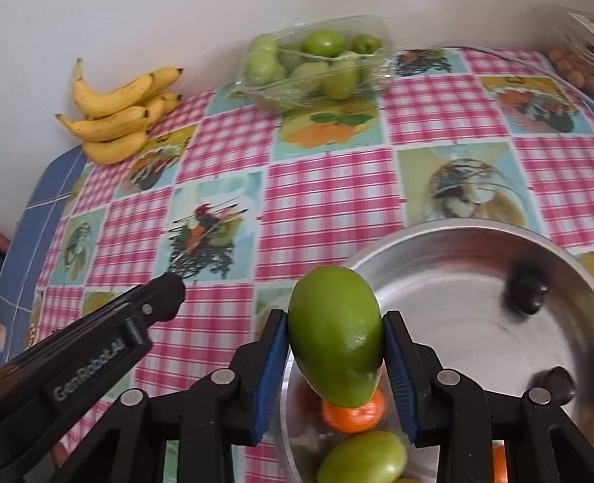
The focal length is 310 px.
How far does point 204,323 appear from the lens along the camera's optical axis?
251 mm

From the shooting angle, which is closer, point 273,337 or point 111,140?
point 273,337

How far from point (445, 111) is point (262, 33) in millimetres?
277

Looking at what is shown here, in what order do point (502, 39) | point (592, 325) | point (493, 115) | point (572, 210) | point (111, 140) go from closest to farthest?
point (592, 325)
point (572, 210)
point (493, 115)
point (502, 39)
point (111, 140)

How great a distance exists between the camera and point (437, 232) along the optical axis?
19.0 centimetres

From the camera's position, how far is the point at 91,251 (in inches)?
13.91

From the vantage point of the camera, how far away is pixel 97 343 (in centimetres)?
7.7

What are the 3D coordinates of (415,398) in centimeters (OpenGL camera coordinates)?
(3.0, -4.2, -7.0)

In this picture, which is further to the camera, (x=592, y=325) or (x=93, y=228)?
(x=93, y=228)

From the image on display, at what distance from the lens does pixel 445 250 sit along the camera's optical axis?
0.196 m

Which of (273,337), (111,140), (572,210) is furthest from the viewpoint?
(111,140)

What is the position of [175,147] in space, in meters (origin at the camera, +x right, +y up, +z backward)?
(-0.170, 0.127, -0.393)

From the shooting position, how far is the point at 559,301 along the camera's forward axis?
6.14 inches

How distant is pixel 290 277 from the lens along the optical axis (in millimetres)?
246

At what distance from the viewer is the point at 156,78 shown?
39.4 cm

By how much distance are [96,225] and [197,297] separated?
0.234 meters

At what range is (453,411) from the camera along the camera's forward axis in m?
0.061

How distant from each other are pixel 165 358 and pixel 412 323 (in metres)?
0.207

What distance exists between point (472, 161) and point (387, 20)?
246mm

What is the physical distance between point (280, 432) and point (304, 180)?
0.212 meters

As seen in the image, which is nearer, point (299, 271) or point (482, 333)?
point (482, 333)

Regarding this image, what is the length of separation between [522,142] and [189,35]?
1.496ft

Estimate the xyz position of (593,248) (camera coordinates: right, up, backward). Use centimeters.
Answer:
(23.9, -0.8, -16.7)
